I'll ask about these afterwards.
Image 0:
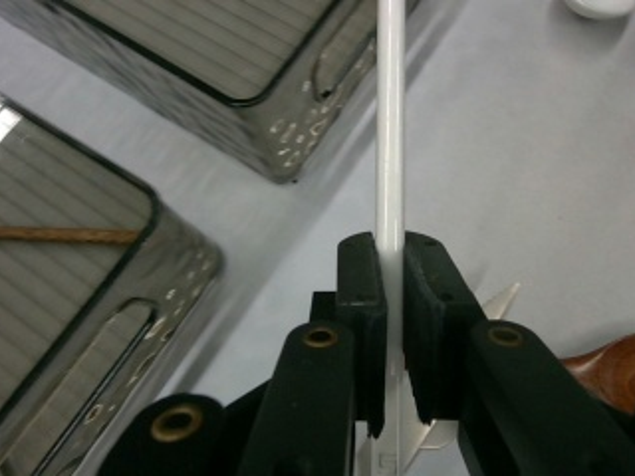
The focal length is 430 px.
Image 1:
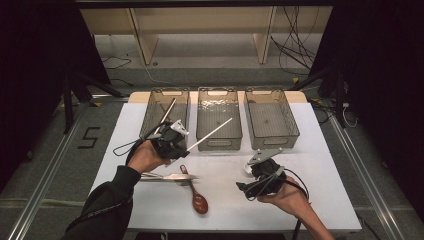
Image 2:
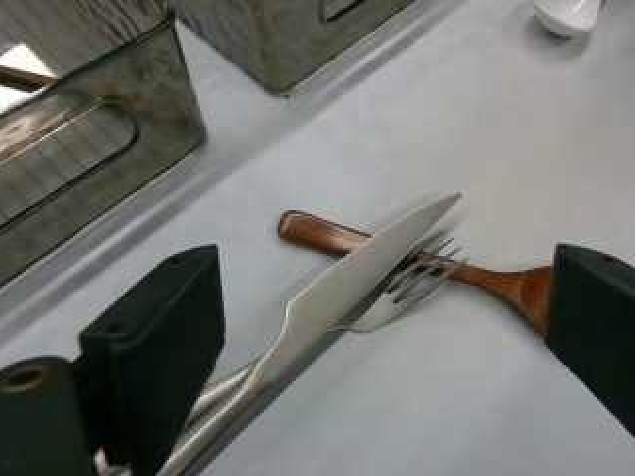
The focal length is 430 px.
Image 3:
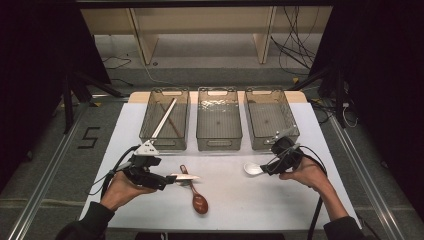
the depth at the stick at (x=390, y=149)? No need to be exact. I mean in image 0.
Around 0.11 m.
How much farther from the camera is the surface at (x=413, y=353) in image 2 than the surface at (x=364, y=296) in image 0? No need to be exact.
0.11 m.
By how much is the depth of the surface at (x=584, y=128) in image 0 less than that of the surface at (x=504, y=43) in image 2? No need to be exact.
0.06 m.
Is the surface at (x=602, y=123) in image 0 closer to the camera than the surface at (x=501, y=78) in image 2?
Yes.
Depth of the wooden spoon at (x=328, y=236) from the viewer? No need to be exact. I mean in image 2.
Around 0.21 m.
